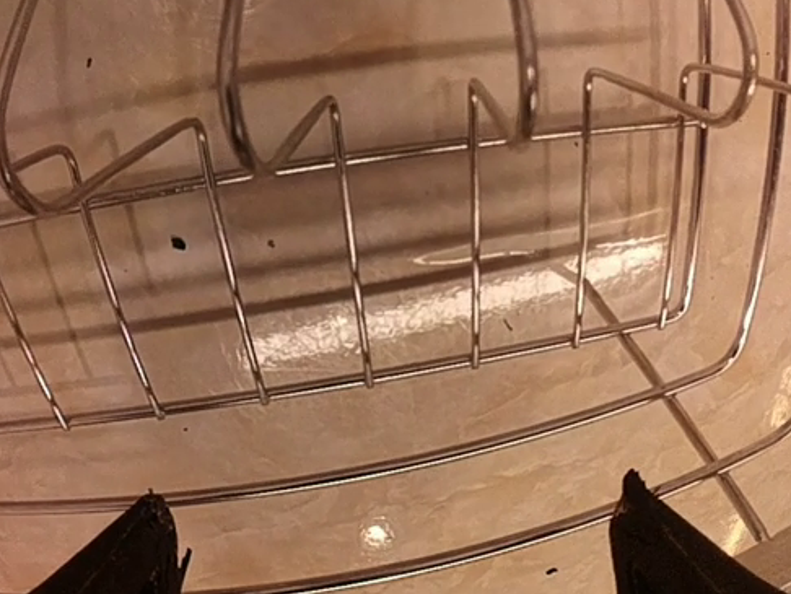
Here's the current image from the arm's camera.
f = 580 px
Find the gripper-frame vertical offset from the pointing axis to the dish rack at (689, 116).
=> Move the gripper 49 millimetres up.
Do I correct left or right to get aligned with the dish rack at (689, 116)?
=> The dish rack? right.
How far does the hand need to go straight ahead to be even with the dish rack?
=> 108 millimetres along the approach axis.
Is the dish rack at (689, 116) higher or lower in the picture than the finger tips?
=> The dish rack at (689, 116) is higher in the picture.
